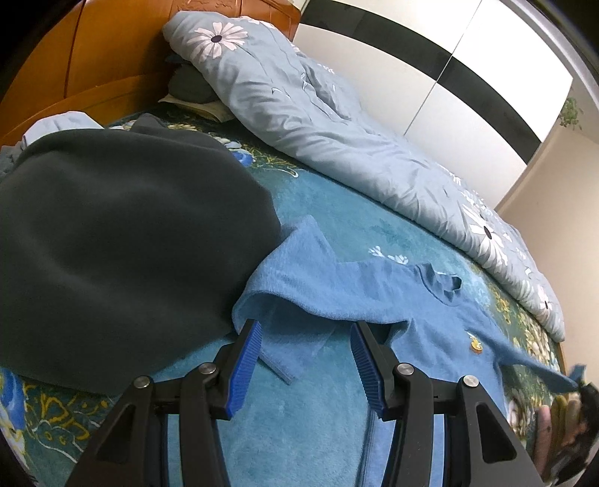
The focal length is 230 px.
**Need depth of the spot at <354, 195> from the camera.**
48.1 centimetres.

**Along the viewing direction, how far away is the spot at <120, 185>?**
11.0 centimetres.

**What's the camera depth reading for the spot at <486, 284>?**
47.6 centimetres.

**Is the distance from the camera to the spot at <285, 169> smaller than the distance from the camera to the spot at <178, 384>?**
No.

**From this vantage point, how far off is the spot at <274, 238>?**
20.6 centimetres.

